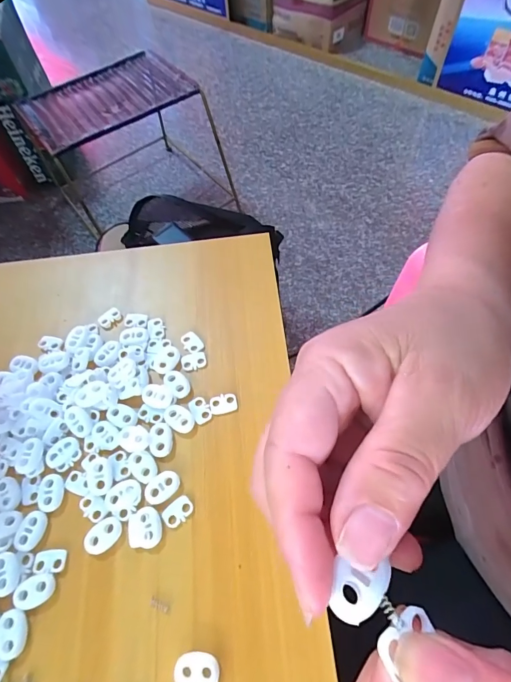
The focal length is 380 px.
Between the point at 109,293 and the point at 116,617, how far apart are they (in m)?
0.228

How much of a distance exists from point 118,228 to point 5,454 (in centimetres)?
54.4

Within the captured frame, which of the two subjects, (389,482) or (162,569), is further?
(162,569)

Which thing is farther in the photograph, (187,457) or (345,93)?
(345,93)

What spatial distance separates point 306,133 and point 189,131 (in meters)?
0.426

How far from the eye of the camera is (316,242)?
1.056 metres

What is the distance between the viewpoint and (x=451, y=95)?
1285mm

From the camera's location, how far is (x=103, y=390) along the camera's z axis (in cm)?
26.6

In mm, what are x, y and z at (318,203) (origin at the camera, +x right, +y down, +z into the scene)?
(185, -406, 1135)

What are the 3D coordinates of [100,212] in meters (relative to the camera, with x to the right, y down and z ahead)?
(-0.484, -0.403, 1.198)

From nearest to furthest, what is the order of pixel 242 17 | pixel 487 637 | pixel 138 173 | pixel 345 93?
1. pixel 487 637
2. pixel 138 173
3. pixel 345 93
4. pixel 242 17

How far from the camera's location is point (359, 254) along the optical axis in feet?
3.363

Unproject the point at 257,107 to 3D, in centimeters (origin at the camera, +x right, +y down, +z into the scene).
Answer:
(0.6, -87.5, 144.4)

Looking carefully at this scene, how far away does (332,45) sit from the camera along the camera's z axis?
1.562 meters

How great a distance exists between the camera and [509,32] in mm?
1121

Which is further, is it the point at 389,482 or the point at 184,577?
the point at 184,577

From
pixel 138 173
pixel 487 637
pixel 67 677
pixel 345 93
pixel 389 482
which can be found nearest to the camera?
pixel 389 482

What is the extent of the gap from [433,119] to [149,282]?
138.7 cm

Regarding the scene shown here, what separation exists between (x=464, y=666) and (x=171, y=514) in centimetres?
17.4

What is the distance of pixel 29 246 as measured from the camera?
1158 millimetres

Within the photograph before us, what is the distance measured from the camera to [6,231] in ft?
4.028

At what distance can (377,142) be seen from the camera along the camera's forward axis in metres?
1.269

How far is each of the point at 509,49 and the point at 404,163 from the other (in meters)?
0.426
